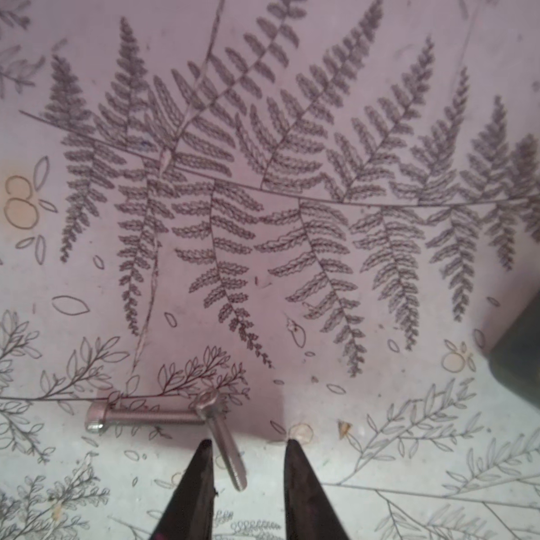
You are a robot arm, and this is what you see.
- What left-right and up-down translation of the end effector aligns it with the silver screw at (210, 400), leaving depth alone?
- 1.4 cm left / 1.2 cm up
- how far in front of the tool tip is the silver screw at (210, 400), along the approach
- 0.8 cm
